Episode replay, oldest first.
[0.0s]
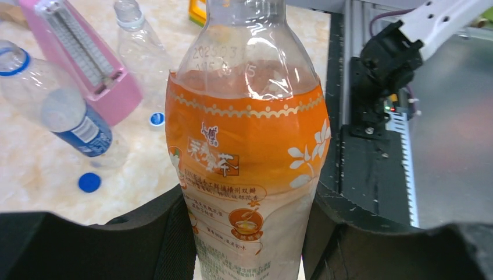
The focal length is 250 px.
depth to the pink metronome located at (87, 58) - 0.36 metres
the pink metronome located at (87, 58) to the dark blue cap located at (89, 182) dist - 0.19 metres
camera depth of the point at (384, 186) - 0.43 metres
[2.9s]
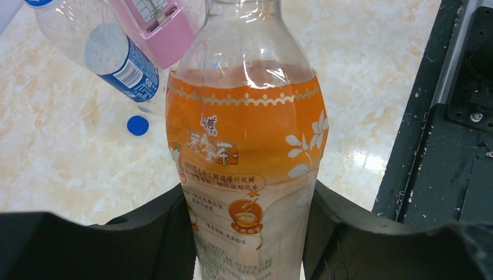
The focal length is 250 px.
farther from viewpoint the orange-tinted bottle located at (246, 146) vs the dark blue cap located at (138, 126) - the dark blue cap
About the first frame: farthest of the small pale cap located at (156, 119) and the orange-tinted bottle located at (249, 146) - the small pale cap
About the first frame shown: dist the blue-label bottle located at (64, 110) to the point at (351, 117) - 0.45 metres
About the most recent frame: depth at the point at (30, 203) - 0.38 metres
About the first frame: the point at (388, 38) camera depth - 0.39 metres
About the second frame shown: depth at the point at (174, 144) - 0.09 metres
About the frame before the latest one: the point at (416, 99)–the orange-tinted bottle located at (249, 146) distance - 0.57 metres
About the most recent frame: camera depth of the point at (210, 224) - 0.09 metres
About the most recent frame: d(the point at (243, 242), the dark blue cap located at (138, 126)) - 0.34 metres
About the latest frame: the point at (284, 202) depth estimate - 0.09 metres
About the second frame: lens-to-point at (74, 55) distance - 0.23 metres
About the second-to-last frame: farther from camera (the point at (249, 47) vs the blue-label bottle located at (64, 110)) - the blue-label bottle located at (64, 110)
